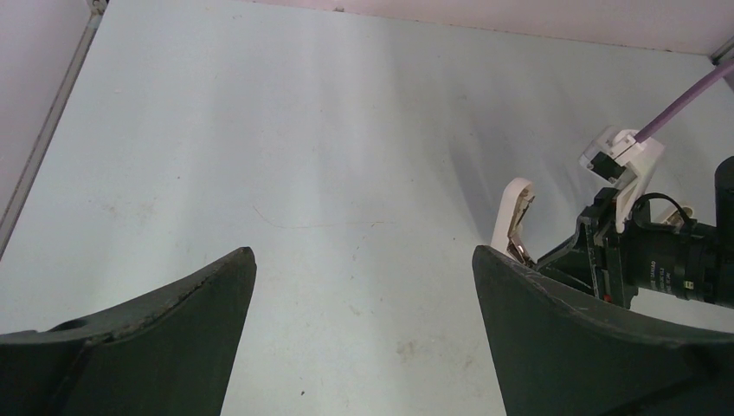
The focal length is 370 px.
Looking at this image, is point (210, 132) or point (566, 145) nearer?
point (210, 132)

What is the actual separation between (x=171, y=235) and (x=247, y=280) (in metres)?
0.303

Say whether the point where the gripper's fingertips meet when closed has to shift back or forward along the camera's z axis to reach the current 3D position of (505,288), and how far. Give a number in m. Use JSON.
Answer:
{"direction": "back", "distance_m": 0.036}

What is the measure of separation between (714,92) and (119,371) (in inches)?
38.55

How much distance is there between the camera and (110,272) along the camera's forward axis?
36.4 centimetres

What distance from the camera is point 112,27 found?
515 mm

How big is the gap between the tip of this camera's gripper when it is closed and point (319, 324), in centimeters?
25.2

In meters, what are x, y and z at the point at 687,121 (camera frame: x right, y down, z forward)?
(0.556, -0.152, 0.644)

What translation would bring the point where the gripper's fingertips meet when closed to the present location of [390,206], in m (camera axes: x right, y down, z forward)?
(0.028, -0.020, 0.306)

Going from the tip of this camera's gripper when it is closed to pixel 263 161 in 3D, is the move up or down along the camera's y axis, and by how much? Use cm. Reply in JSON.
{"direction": "up", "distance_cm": 7.5}

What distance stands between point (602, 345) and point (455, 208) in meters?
0.410

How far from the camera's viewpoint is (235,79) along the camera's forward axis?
507 millimetres

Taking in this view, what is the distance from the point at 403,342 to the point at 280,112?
12.88 inches

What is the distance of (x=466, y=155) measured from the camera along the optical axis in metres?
0.516

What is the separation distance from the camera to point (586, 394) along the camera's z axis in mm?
73

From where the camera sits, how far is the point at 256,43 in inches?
21.53

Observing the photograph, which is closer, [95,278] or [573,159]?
[95,278]

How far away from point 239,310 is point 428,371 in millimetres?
294

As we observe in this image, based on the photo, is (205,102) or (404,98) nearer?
(205,102)

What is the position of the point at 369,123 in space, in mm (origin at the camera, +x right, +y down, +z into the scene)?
(-1, -117, 512)

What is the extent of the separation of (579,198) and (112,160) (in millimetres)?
594

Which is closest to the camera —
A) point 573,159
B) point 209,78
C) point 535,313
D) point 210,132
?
point 535,313

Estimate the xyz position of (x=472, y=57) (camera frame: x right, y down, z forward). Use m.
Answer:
(0.171, -0.253, 0.620)

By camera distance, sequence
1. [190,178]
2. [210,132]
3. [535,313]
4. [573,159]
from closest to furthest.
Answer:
[535,313]
[190,178]
[210,132]
[573,159]

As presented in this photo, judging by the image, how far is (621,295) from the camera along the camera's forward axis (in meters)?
0.308

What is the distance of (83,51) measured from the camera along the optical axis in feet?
1.602

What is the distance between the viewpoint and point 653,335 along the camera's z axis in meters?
0.058
